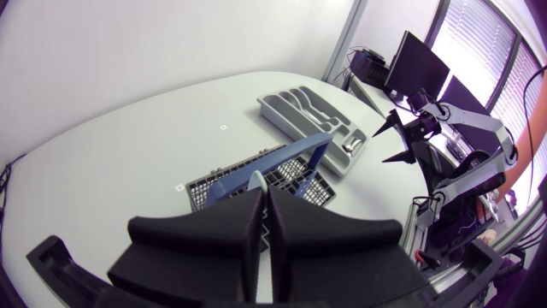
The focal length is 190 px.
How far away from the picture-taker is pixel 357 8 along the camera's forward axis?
29.98 inches

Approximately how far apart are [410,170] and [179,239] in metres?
0.907

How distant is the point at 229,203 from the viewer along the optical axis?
74 millimetres

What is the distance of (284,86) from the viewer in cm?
86.1

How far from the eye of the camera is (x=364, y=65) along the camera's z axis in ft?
4.183

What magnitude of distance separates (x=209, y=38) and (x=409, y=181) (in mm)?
950

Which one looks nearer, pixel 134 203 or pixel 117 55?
pixel 134 203

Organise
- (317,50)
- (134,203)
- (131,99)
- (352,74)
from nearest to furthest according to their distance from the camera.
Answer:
(134,203)
(131,99)
(317,50)
(352,74)

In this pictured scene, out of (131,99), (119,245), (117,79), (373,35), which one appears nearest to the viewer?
(119,245)

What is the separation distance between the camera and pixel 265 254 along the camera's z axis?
0.327 meters

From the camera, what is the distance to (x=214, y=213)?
0.060 meters

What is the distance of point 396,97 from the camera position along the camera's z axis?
1314mm

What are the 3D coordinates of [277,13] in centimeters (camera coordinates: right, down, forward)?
(5.5, -58.2, 75.8)

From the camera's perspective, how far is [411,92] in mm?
1172

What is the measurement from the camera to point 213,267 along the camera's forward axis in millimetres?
36

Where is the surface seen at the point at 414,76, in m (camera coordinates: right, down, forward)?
(1.110, -0.470, 1.078)

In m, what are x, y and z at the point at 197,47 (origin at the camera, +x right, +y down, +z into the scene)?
(-0.247, -0.332, 0.612)

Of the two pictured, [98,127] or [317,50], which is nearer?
[98,127]

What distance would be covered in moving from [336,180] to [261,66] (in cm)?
68.5

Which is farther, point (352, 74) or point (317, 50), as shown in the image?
point (352, 74)

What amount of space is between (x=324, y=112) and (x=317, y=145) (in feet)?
1.749

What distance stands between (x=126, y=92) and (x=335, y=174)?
709mm

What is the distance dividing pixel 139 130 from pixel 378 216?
2.347 feet
